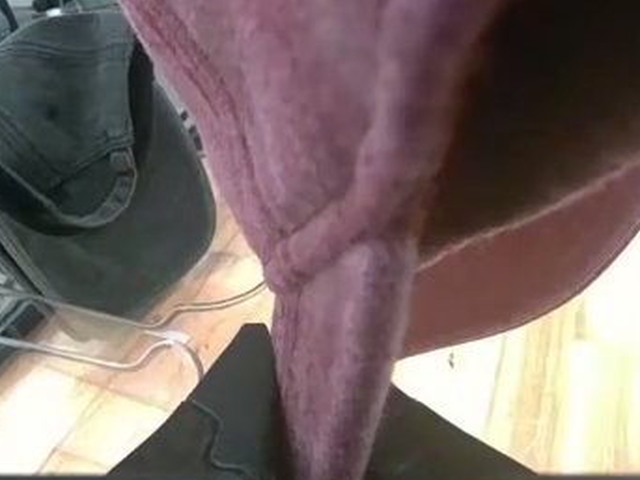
camera-to-point at [92, 462] distance - 33 centimetres
more distant: the point at [267, 350] or the point at [381, 185] - The point at [267, 350]
estimated depth of the point at [183, 154] - 41 centimetres
straight-line distance the point at [267, 350] to the point at [316, 56] - 5 centimetres
point-to-point distance the point at [17, 320]–the point at [381, 185] - 43 centimetres
viewer distance to the point at [316, 56] - 7 centimetres
farther from lens, the point at [17, 320] or the point at [556, 460] - The point at [17, 320]
Euclidean distance the point at [556, 460] to the point at [183, 154] - 28 centimetres
